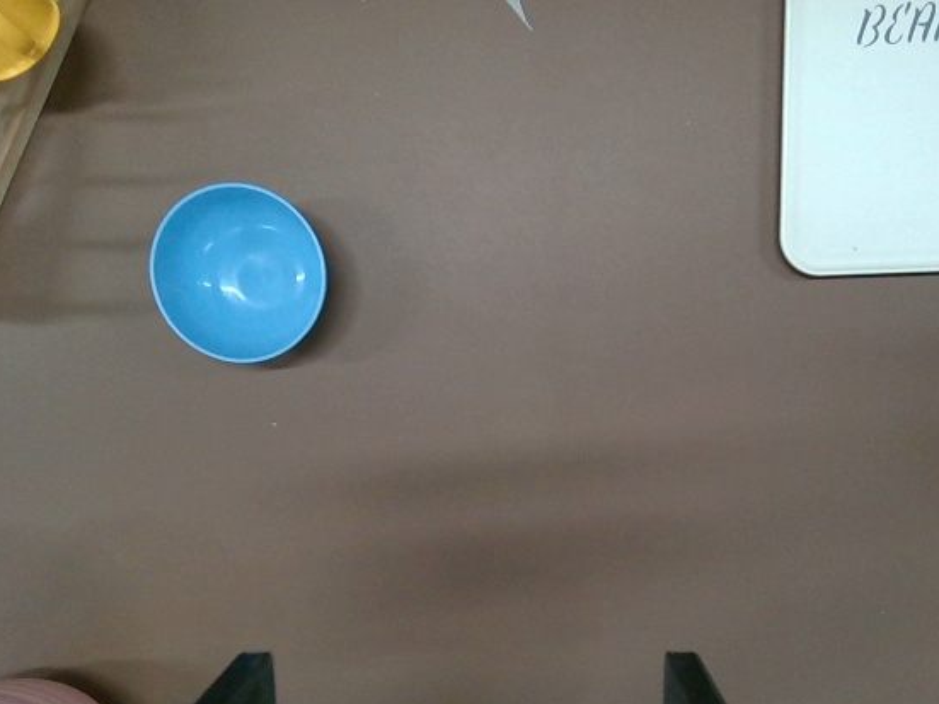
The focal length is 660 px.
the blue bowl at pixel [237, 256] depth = 0.537 metres
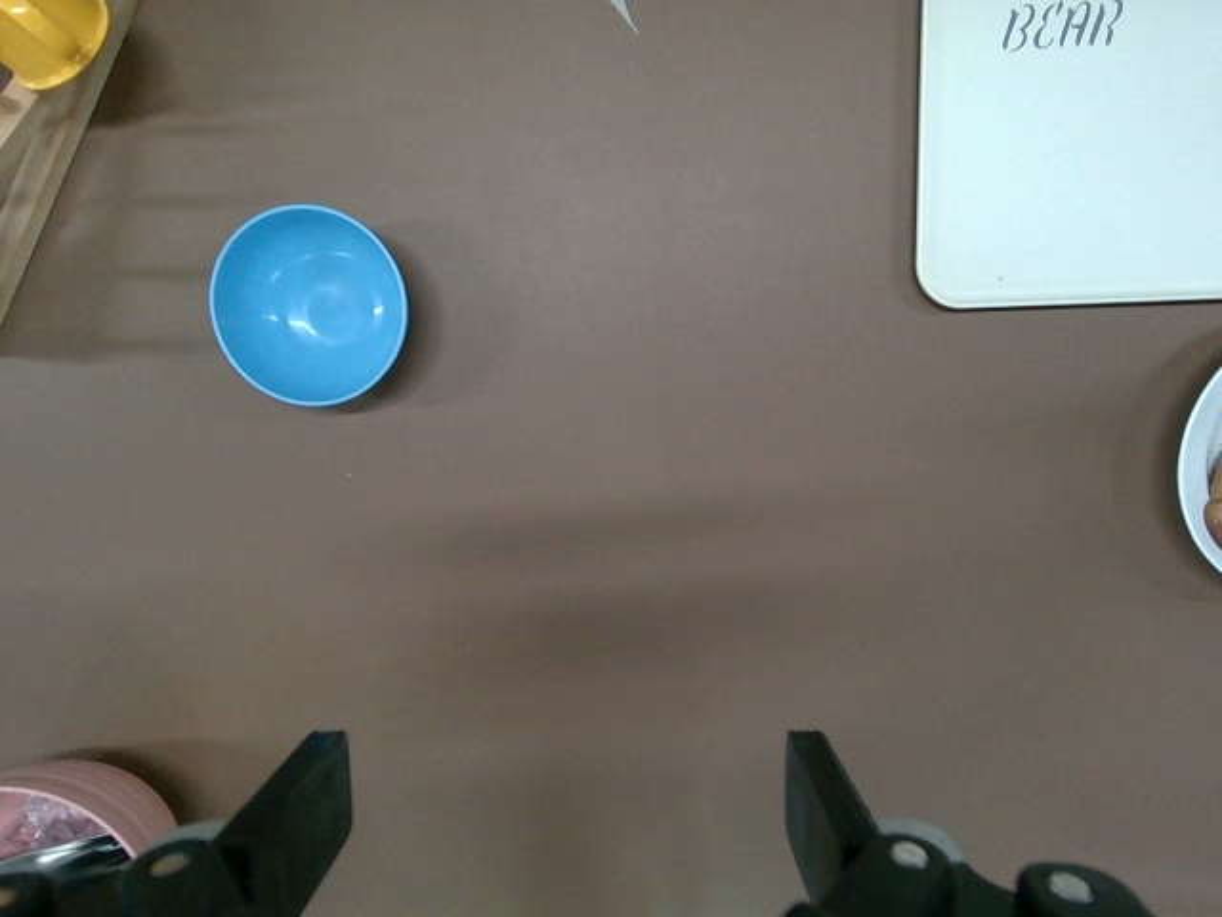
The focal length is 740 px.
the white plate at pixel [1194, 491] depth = 0.543 metres
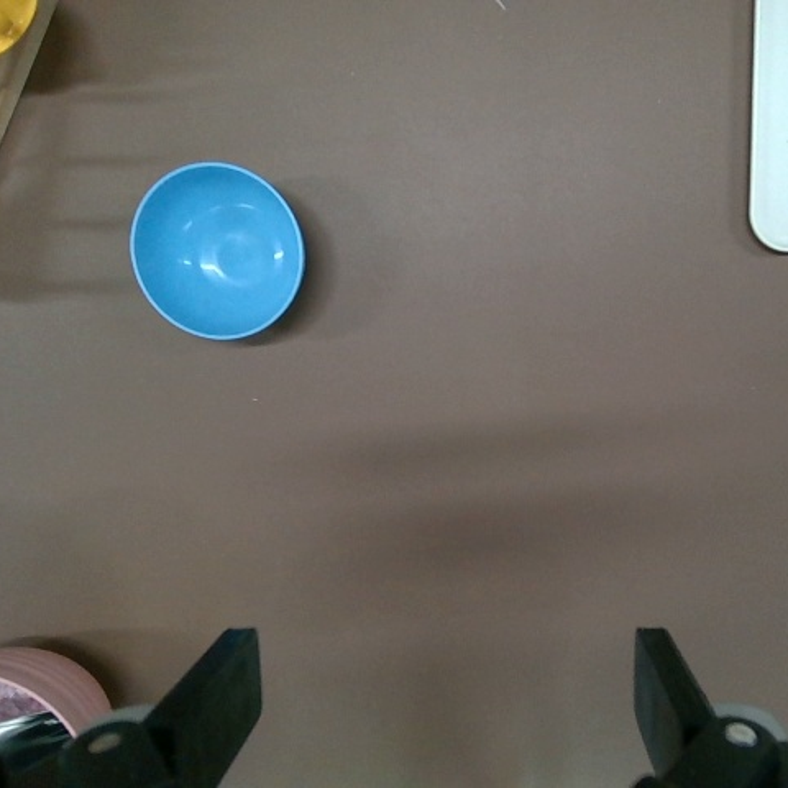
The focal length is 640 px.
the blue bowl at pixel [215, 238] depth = 0.528 metres
